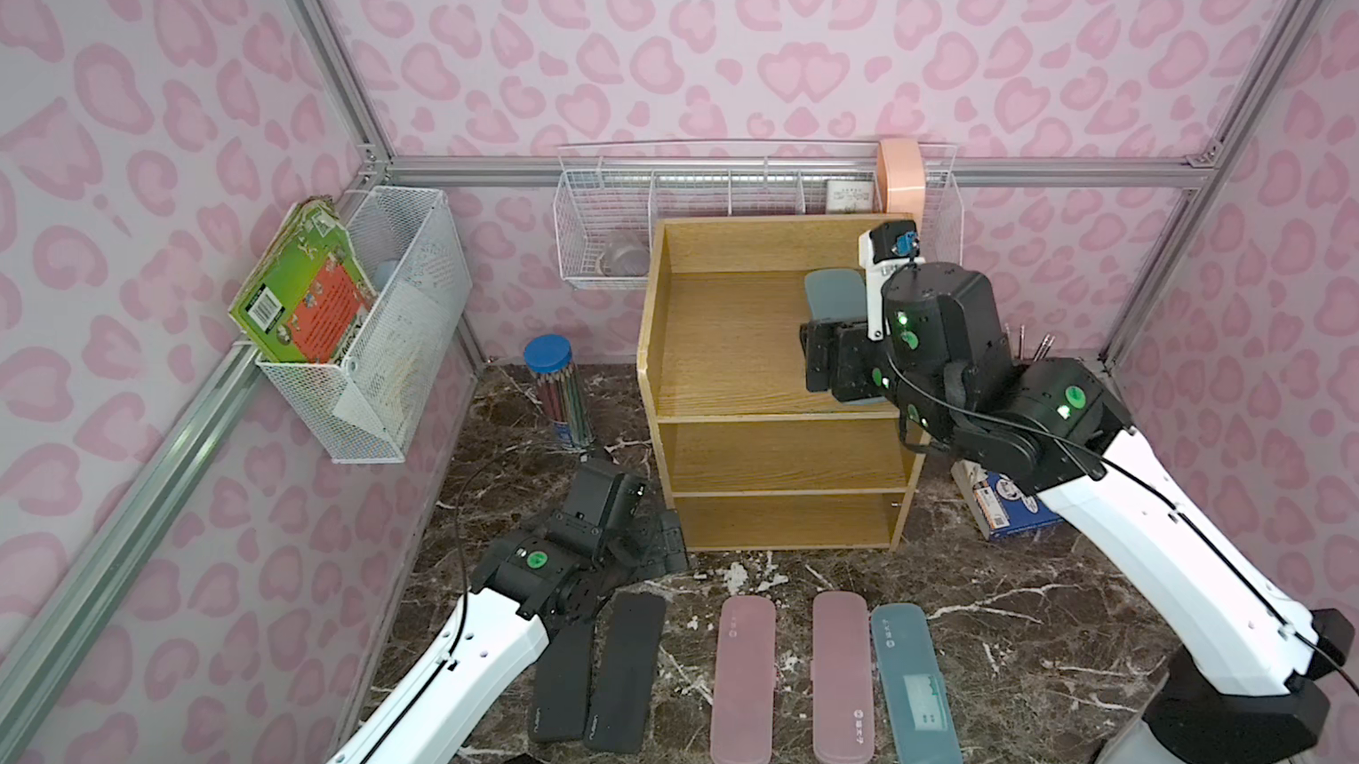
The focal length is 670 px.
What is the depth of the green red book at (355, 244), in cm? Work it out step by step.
True size ≈ 13.0 cm
Edges: (332, 197), (378, 292)
Apparent size = sqrt((378 - 332)^2 + (292 - 197)^2) = 106 px
Depth = focal length * true size / apparent size = 670 * 13.0 / 106 = 82.2 cm
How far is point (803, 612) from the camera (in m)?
0.922
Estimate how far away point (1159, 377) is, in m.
1.150
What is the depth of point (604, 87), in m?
0.906
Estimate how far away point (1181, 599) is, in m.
0.424
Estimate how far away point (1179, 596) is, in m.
0.423
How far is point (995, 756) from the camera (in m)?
0.806
